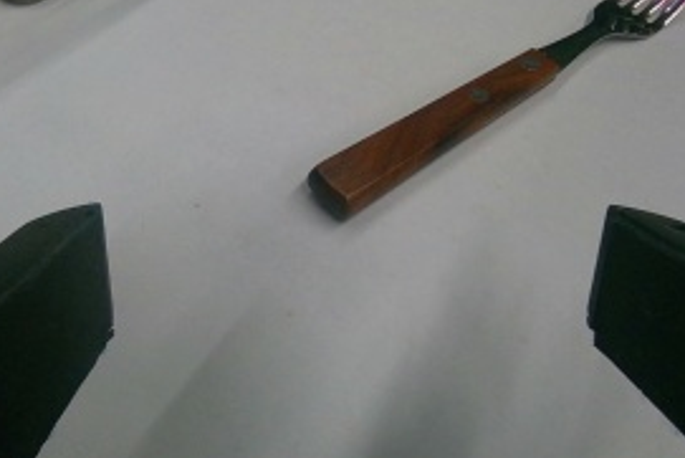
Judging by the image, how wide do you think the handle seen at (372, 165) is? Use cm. 1.5 centimetres
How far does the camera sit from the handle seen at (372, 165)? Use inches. 6.1 inches
